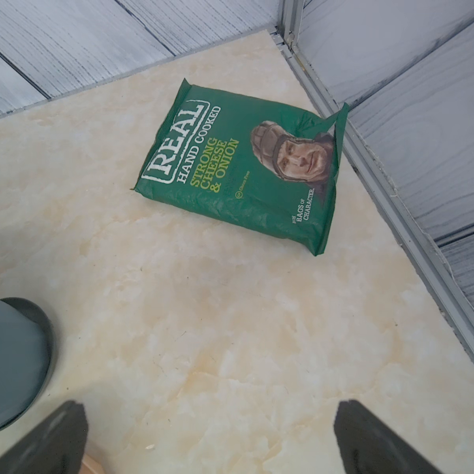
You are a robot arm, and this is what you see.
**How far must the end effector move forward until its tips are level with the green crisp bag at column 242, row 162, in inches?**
about 10.7 inches

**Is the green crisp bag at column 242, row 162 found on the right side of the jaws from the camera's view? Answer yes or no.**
yes

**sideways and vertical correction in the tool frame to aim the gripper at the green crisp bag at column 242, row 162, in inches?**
right by 1.4 inches, up by 1.1 inches

